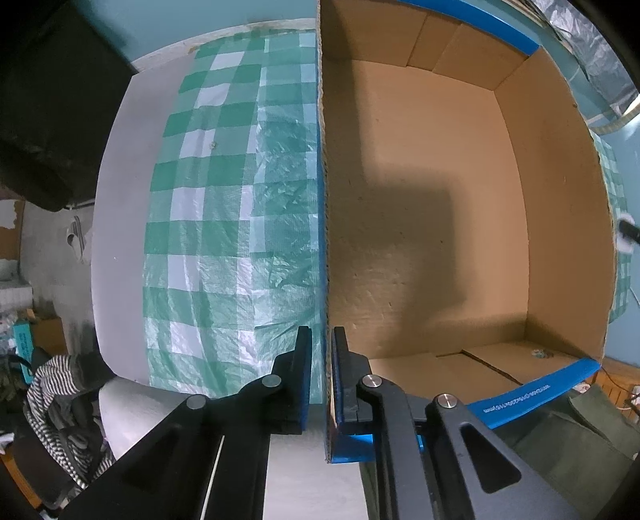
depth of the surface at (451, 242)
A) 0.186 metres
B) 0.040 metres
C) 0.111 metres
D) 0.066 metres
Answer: A
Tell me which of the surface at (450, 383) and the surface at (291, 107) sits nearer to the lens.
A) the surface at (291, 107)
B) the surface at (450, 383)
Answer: B
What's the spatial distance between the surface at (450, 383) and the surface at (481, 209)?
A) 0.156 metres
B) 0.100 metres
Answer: A
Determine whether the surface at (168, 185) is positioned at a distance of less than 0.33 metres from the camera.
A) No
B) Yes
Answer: B
